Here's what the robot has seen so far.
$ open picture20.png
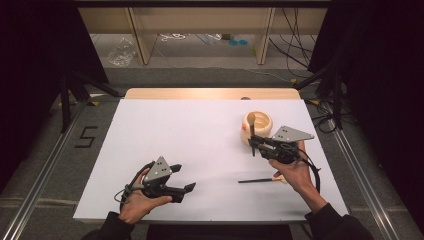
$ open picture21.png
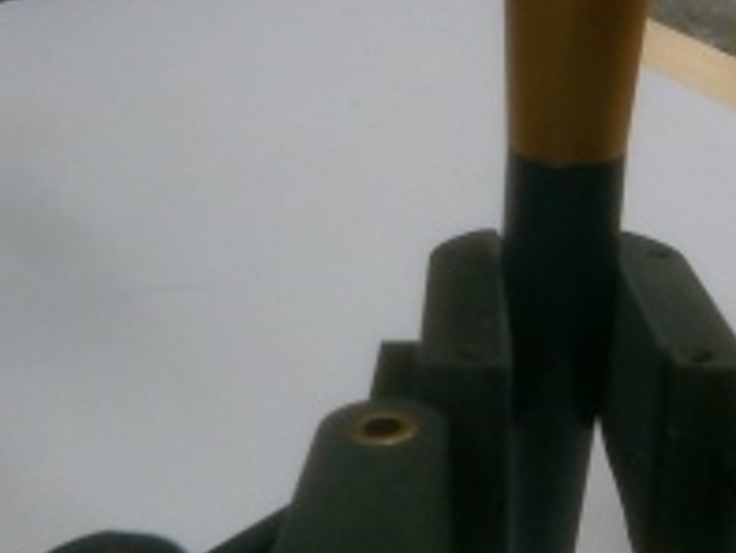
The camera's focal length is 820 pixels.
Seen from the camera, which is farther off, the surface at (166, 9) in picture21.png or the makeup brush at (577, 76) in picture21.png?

The surface at (166, 9) in picture21.png

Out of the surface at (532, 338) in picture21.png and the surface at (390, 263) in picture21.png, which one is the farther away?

The surface at (390, 263) in picture21.png

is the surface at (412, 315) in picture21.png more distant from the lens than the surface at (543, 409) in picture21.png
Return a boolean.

True

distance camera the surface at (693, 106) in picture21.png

42.2 cm

